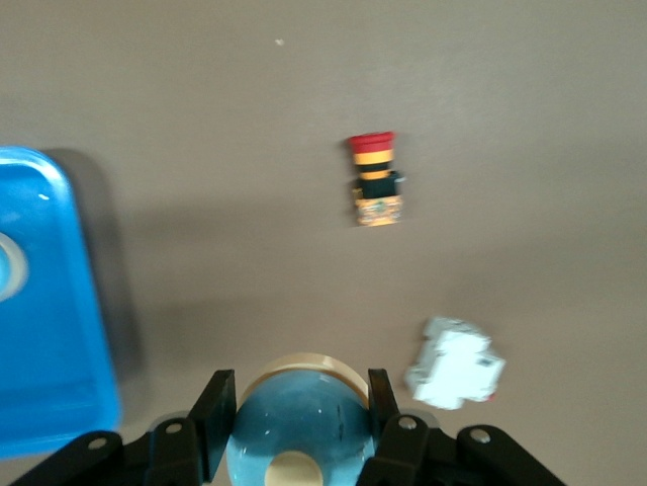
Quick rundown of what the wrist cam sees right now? A plain grey-brown surface with a blue tray on the left, a small red-topped part with yellow and black bands above centre, and a white boxy part at lower right. Black gripper fingers come in from the bottom edge, with a round blue item with a cream rim between them.
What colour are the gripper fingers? The gripper fingers are black.
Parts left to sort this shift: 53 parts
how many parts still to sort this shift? 53 parts
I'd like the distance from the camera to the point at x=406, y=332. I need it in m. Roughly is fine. 0.39
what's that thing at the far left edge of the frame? A blue plastic tray
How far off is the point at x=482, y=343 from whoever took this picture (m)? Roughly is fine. 0.36
